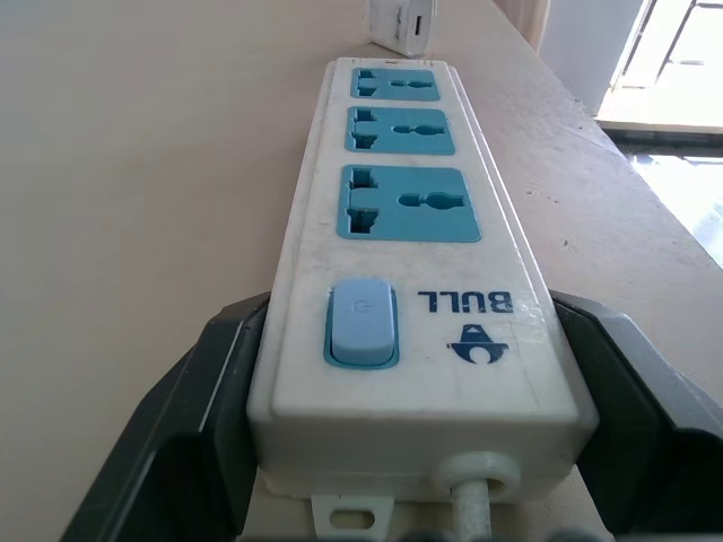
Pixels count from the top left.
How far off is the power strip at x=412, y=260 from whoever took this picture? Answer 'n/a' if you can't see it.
0.094 meters.
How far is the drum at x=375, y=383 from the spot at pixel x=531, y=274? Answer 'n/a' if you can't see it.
n/a
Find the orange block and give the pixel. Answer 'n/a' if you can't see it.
n/a
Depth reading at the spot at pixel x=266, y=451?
0.074 meters.
